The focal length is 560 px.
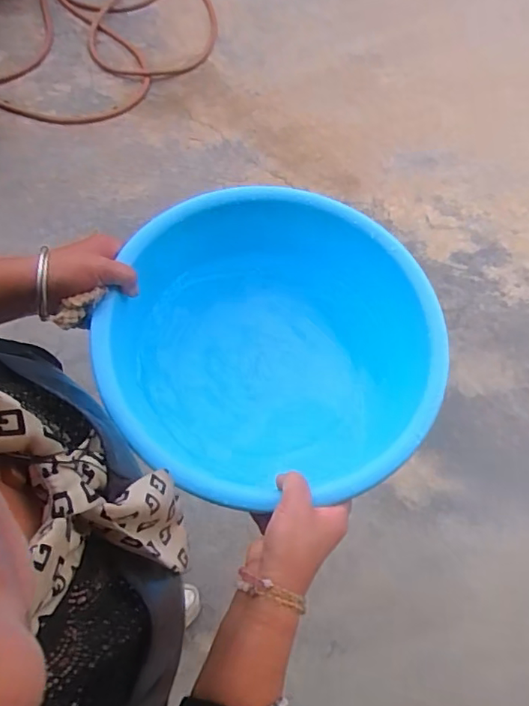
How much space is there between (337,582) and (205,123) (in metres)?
1.727

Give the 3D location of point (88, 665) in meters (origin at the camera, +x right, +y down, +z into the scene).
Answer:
(-0.080, 0.142, 0.255)

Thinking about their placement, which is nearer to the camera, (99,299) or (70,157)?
(99,299)

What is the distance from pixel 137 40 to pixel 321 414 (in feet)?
7.361

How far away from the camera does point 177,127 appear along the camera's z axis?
2183 mm

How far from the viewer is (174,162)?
2101 millimetres

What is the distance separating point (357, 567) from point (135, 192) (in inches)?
59.22

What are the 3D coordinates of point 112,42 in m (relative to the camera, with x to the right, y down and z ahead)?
(-0.640, -1.303, 2.357)

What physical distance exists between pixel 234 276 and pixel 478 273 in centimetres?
151.6

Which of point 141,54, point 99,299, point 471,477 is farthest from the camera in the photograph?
point 141,54

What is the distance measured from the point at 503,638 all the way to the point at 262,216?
47.89 inches

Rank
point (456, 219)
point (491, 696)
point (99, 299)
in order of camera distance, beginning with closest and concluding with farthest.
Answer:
point (99, 299)
point (491, 696)
point (456, 219)

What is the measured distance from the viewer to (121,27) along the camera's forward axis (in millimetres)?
2383

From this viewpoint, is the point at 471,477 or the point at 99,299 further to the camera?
the point at 471,477

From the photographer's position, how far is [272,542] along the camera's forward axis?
0.452 m

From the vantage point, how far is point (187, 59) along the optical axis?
2.247 meters

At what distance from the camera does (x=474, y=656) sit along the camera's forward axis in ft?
4.218

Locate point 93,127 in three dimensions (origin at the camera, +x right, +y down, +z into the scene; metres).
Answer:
(-0.635, -0.838, 2.085)

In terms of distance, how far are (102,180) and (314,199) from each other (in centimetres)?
165.1

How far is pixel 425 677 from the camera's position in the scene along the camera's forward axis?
126.3 cm

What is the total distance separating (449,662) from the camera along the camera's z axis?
1276 millimetres

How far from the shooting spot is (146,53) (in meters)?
2.305

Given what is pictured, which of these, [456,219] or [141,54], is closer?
[456,219]
